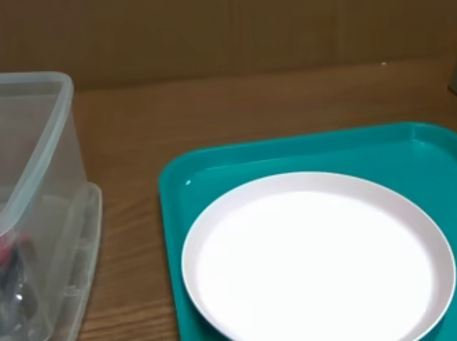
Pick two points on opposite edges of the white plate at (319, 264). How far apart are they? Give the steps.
Physical size: about 18.1 cm
Edges: (183, 270), (454, 270)
Size in pixels = 454 - 183 = 271 px
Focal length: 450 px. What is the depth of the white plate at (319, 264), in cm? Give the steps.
Depth = focal length * physical size / size in pixels = 450 * 18.1 / 271 = 30.1 cm
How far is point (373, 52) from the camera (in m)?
0.65
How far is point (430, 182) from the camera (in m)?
0.41
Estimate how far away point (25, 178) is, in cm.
22.6
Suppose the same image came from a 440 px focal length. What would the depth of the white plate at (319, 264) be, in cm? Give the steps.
Depth = focal length * physical size / size in pixels = 440 * 18.1 / 271 = 29.4 cm
